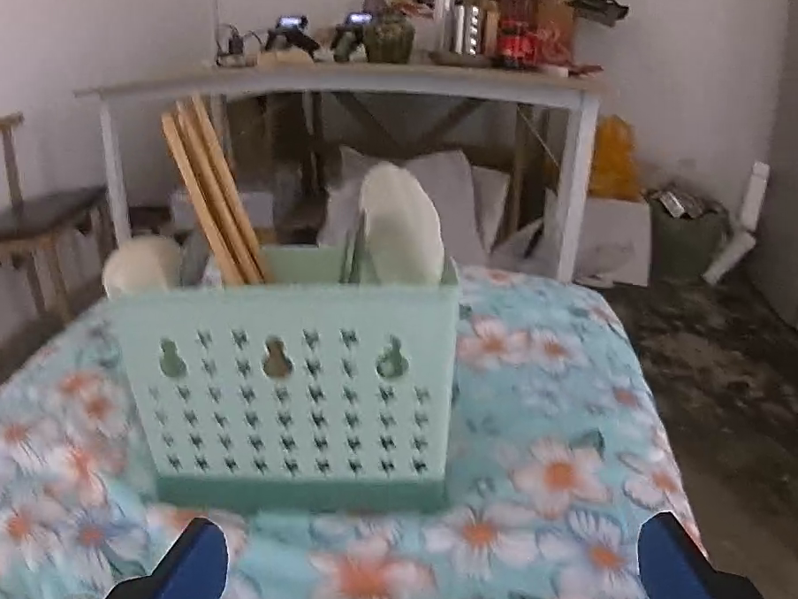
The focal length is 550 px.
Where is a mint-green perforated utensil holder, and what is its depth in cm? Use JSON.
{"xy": [289, 399], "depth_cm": 27.2}
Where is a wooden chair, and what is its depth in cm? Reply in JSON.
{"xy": [15, 213], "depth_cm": 113.1}
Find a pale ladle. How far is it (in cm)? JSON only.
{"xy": [143, 266], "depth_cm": 28.6}
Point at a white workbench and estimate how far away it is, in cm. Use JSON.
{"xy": [351, 85], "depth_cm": 88.6}
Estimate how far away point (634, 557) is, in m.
0.28
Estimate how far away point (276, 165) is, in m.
1.44
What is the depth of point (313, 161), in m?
1.95
